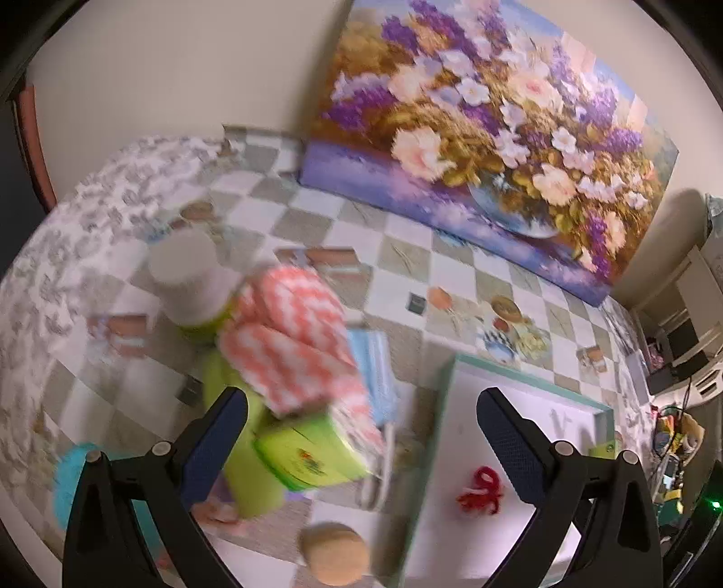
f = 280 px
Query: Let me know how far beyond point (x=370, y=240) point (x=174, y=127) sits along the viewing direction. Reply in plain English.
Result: 6.1 cm more distance.
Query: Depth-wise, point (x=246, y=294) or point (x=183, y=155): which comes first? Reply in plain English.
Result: Point (x=246, y=294), by the look of it.
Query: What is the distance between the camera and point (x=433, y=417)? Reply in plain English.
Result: I'd say 24.1 cm.
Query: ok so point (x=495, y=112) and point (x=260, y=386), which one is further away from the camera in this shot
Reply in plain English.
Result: Point (x=495, y=112) is deeper.
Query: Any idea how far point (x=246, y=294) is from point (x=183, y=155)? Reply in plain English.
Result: approx 37.7 cm
